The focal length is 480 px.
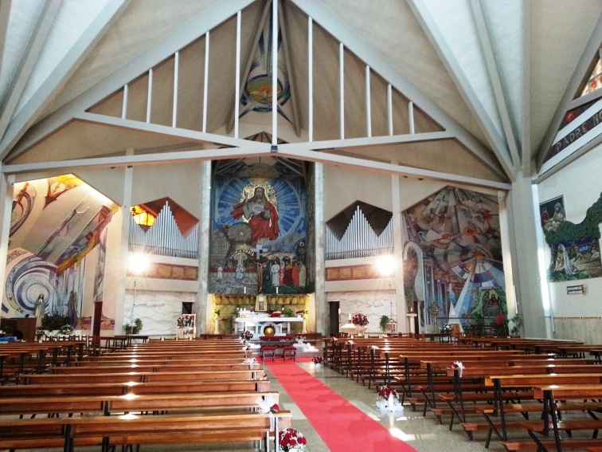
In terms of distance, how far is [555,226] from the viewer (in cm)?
1037

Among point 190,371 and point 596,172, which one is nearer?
point 190,371

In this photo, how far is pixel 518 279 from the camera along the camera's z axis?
442 inches

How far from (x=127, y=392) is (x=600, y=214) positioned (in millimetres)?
8455

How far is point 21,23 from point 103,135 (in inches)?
167

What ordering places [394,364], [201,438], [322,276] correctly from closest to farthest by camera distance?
[201,438], [394,364], [322,276]

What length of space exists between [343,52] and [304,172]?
1129 centimetres

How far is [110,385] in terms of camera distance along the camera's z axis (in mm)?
3633

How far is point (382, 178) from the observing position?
17.9m

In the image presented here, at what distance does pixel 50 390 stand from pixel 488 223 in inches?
553

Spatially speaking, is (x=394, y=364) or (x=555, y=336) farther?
(x=555, y=336)

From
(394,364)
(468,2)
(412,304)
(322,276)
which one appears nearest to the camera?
(394,364)

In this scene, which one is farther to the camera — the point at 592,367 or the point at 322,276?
the point at 322,276

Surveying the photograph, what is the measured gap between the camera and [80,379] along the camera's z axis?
4.14 m

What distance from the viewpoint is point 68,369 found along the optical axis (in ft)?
15.6

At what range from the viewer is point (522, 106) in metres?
9.84

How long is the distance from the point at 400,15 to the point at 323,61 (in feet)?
10.9

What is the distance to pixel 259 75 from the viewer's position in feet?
53.3

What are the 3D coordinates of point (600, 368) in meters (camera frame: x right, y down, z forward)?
(2.85, 1.36, 4.61)

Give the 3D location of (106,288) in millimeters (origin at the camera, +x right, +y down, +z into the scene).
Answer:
(-6533, 2111, 16234)

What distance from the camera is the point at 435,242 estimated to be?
1634 cm

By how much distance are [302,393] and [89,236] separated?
40.2ft

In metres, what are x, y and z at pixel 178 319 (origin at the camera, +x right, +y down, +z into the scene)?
(-4.23, 3.22, 16.73)
